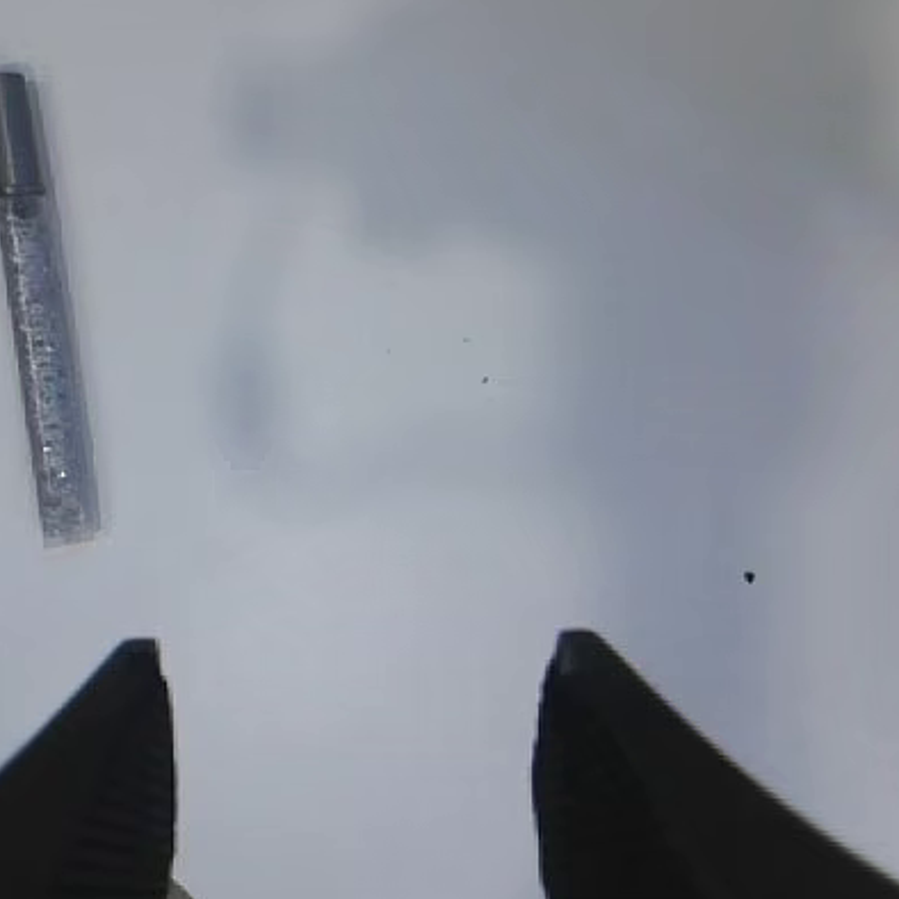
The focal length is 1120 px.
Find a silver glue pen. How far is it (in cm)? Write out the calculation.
Location: (37, 306)
Edges: (6, 72), (74, 542)
Size in the image = √((74 − 6)² + (542 − 72)²) = 475 px
Actual size ≈ 13.0 cm
Distance from the camera = focal length × actual size / size in the image = 1120 × 13.0 / 475 = 30.7 cm
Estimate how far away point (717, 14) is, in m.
0.30
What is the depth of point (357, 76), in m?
0.31
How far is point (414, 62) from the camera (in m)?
0.31
